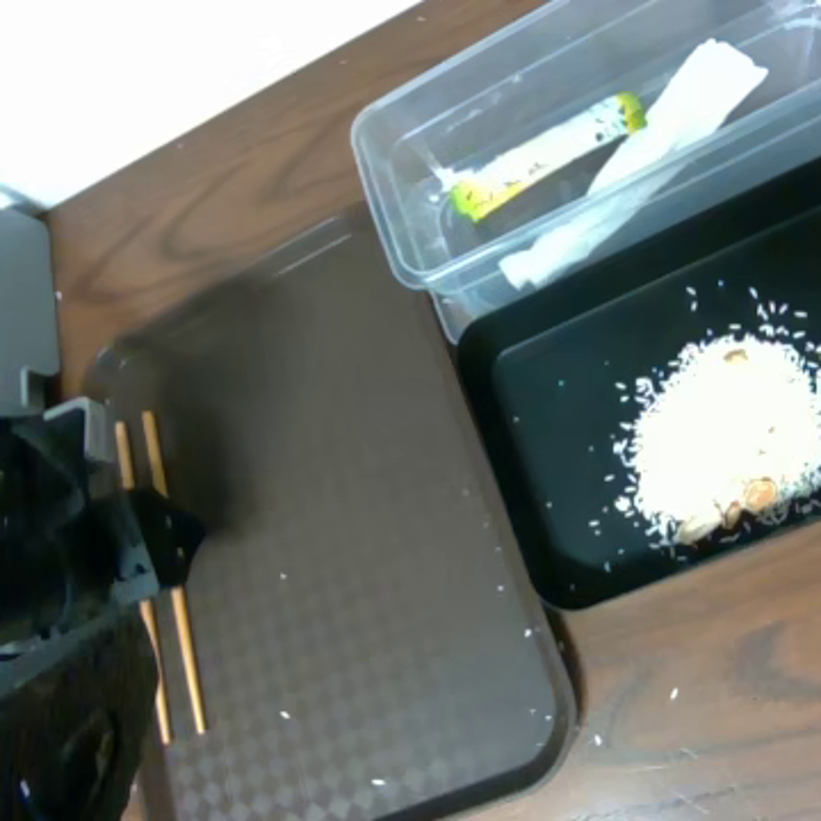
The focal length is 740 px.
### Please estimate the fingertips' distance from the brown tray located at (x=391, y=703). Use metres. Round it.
I'd put it at 0.40 m.

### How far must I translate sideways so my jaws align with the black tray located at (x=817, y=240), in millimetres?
184 mm right to line up with the black tray located at (x=817, y=240).

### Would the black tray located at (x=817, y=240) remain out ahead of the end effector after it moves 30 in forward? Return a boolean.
false

